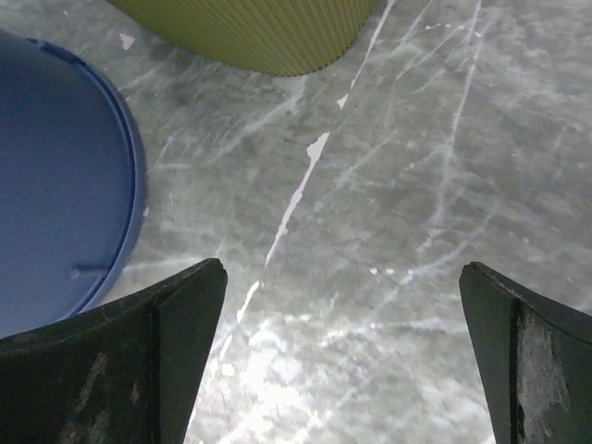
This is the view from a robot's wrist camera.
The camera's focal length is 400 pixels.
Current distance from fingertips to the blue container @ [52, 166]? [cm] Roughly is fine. 20 centimetres
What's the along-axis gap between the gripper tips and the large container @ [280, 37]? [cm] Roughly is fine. 15 centimetres
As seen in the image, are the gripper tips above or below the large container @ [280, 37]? below
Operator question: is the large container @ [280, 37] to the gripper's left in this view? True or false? true
